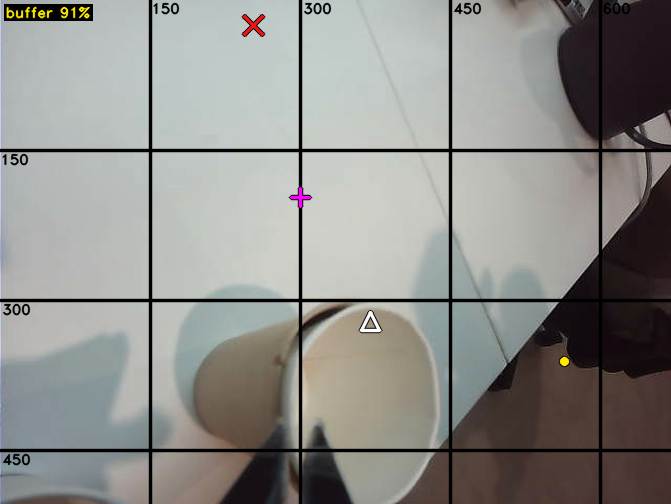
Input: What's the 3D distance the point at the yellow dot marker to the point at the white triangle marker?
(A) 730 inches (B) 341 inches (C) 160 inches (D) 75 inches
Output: (D) 75 inches
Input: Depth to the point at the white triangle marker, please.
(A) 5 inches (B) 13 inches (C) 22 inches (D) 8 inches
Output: (D) 8 inches
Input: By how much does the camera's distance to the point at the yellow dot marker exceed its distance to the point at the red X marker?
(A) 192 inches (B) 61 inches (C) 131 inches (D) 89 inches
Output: (B) 61 inches
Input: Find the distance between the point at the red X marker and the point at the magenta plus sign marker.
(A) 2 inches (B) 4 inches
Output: (B) 4 inches
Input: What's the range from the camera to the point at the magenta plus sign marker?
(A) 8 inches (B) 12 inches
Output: (B) 12 inches
